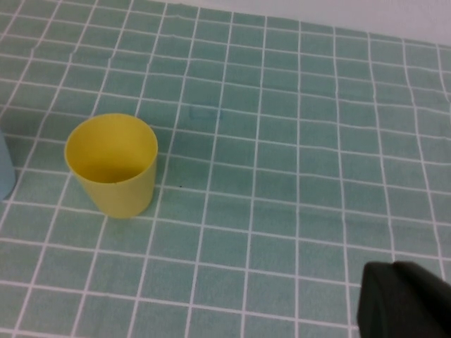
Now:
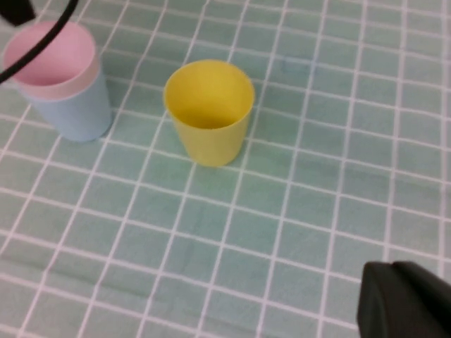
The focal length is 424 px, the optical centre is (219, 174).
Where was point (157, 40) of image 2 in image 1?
[62, 95]
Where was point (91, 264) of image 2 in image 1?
out of view
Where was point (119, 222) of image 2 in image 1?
[25, 289]
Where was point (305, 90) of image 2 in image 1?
[213, 135]
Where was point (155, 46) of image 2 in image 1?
[60, 101]
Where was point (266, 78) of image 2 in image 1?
[174, 126]
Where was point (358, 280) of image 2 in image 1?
[274, 315]
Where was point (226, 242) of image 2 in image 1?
[141, 295]
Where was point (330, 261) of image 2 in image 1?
[246, 301]
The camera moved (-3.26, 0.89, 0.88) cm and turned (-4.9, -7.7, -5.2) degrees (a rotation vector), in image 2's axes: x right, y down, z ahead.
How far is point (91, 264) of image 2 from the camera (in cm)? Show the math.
Match in image 1: out of view, so can't triangulate
Depth by eye ≈ 38.5 cm
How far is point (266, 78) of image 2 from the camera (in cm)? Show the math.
Match in image 1: (174, 126)
Lens distortion: small
Without the rotation = (174, 126) rotated by (4.9, 7.7, 5.2) degrees = (237, 88)
Disparity in x = 237 - 266 = -29 px
Pixels from centre = 237 - 219 = 18 px
Depth = (focal length × move right - pixels from centre × move ahead) / disparity = (424 × (-3.26) - 18 × 0.88) / (-29) = (-1382.24 - 15.84) / (-29) = -1398.08 / (-29) = 48.2 cm
